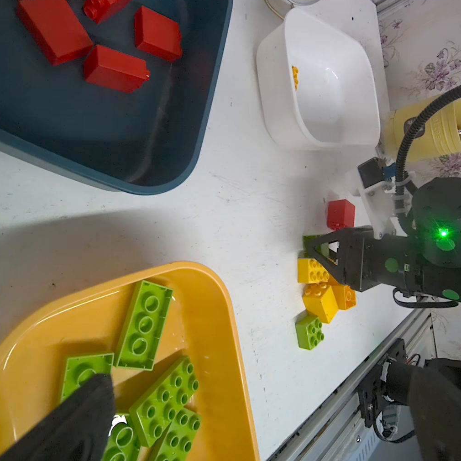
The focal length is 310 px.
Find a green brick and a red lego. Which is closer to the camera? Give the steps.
Green brick: pixel (151, 299), depth ≈ 26.9 cm
Red lego: pixel (48, 17), depth ≈ 22.5 cm
Comparison: 22.5 < 26.9
Closer: red lego
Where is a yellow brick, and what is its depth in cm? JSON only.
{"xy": [318, 297], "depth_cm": 42.0}
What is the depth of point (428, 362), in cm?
53.4
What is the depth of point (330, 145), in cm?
40.1
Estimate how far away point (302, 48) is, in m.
0.462
